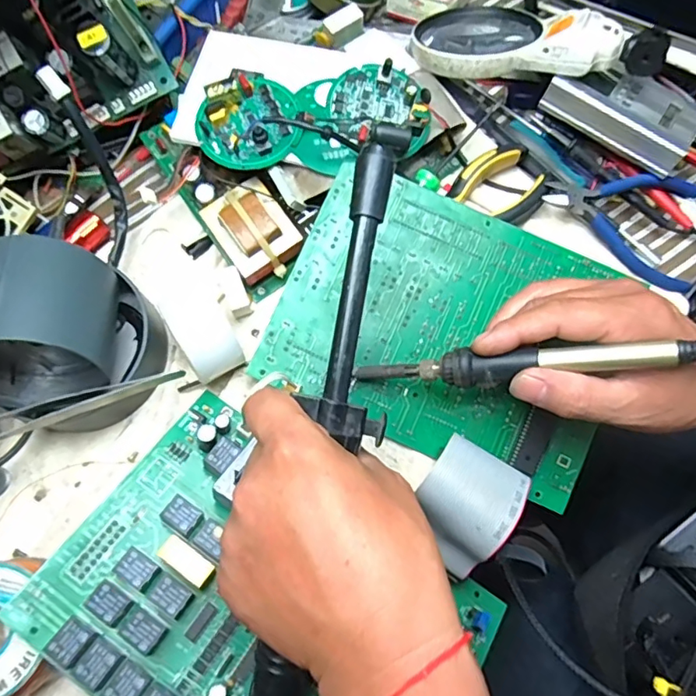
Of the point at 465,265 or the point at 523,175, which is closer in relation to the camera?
the point at 465,265

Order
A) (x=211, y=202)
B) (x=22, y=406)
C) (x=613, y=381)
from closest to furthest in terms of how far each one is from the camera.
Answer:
1. (x=613, y=381)
2. (x=22, y=406)
3. (x=211, y=202)

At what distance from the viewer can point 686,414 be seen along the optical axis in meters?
0.280

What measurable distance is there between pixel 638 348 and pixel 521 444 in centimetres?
9.8

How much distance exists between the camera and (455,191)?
1.236 feet

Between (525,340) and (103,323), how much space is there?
239 millimetres

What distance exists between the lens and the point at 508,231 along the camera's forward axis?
35.3 cm

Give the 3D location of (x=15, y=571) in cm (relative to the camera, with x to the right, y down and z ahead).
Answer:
(-18.3, 12.3, 29.4)

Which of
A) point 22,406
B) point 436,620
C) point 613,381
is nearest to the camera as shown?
point 436,620

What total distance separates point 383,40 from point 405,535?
0.365 meters

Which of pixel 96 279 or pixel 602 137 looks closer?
pixel 96 279

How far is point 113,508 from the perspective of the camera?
0.305m

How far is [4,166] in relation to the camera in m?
0.370

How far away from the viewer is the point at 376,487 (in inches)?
8.61

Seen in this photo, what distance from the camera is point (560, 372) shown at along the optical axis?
0.279 m

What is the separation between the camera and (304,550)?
0.659 feet

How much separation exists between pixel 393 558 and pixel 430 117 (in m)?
0.290

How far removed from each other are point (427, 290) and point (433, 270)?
0.044ft

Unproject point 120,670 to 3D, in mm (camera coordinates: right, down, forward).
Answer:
(-110, 156, 258)

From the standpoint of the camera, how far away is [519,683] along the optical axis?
0.393 meters

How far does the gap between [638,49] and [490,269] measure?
0.179 m

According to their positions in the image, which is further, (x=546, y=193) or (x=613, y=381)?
(x=546, y=193)

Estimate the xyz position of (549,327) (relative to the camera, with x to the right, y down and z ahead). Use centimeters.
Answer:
(10.5, -1.1, 27.8)
